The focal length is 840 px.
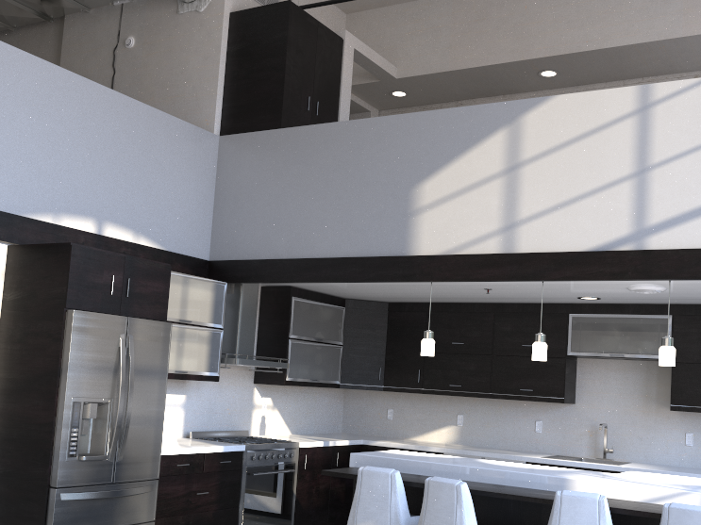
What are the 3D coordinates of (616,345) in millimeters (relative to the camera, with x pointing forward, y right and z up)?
(7248, 2342, -729)

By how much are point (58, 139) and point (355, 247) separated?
2.26m

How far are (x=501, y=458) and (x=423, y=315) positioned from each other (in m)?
1.71

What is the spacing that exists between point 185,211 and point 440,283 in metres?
2.19

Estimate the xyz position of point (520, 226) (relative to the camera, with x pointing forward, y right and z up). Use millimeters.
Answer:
(5786, 1179, 248)

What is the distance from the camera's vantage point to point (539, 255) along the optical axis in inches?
222

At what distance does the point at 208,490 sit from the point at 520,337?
322cm

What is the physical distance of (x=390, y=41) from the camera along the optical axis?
8936mm

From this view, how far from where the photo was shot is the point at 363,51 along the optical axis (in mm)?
8266

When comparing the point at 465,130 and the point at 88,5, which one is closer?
the point at 465,130

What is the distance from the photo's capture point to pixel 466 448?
7.78 metres

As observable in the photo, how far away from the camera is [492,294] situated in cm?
731

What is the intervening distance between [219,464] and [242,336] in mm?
1236

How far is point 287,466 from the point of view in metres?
7.04

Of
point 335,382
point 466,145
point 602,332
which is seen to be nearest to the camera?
point 466,145

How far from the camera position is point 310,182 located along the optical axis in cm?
681

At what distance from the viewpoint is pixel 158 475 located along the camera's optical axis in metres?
5.77

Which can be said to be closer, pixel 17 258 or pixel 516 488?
pixel 516 488

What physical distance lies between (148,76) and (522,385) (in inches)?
177

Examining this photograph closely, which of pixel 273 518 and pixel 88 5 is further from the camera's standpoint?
pixel 88 5

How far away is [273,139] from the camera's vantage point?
7.09 metres

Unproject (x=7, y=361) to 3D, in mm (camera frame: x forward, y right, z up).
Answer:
(5460, -2212, -642)

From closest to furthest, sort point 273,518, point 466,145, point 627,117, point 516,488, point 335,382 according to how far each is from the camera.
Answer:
point 516,488 → point 627,117 → point 466,145 → point 273,518 → point 335,382
